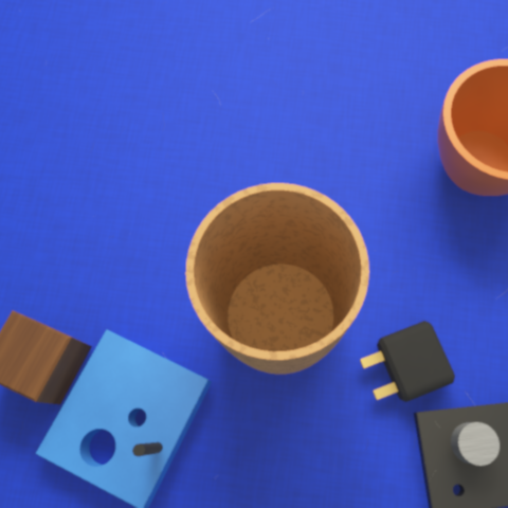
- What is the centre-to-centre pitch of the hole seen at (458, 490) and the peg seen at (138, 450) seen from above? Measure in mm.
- 193 mm.
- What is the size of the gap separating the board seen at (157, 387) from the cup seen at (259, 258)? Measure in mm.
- 23 mm.
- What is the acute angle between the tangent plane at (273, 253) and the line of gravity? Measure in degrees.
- 4°.
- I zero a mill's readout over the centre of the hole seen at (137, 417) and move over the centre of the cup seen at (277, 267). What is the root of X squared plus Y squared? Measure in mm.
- 115 mm.
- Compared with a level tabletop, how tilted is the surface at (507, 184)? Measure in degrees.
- 86°.
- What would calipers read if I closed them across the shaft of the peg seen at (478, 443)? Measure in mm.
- 25 mm.
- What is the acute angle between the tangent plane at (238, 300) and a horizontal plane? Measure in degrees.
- 1°.
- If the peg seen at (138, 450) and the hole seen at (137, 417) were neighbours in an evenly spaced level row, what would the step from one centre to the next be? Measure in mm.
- 23 mm.
